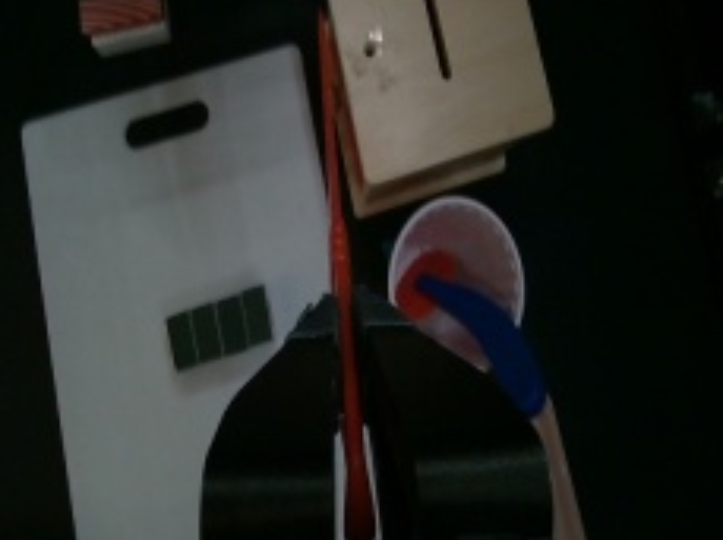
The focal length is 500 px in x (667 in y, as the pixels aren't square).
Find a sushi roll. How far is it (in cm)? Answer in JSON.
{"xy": [222, 333], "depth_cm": 45.8}
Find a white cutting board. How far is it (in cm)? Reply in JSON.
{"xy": [105, 487], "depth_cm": 45.2}
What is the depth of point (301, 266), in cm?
47.1
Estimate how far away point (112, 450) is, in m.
0.455
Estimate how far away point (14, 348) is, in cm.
46.0
